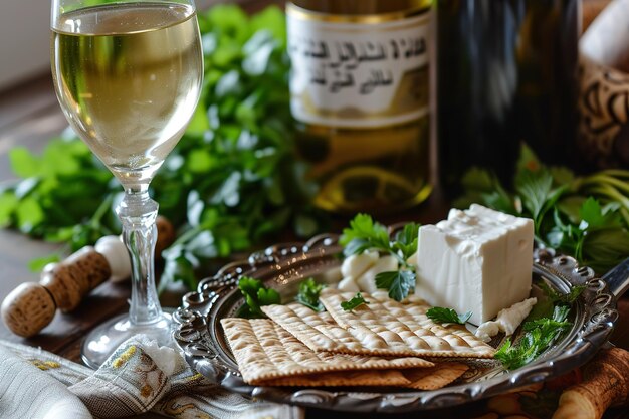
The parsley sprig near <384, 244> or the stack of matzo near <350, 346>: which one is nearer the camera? The stack of matzo
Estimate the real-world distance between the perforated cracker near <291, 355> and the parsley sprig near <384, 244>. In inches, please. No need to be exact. 5 inches
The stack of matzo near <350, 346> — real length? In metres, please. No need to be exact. 0.12 metres
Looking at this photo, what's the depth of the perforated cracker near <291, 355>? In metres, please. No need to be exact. 0.70 metres
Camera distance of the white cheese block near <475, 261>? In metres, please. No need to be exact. 0.75 metres
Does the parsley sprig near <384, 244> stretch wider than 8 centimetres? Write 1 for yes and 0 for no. 0
